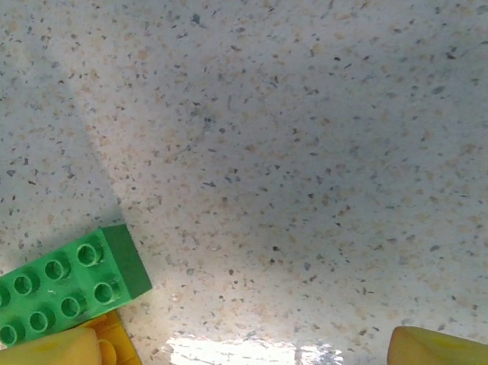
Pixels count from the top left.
left or right from the jaws to the green brick at x=89, y=277:
Left.
the green brick at x=89, y=277 ahead of fingertips along the tool axis:
0.05 metres.
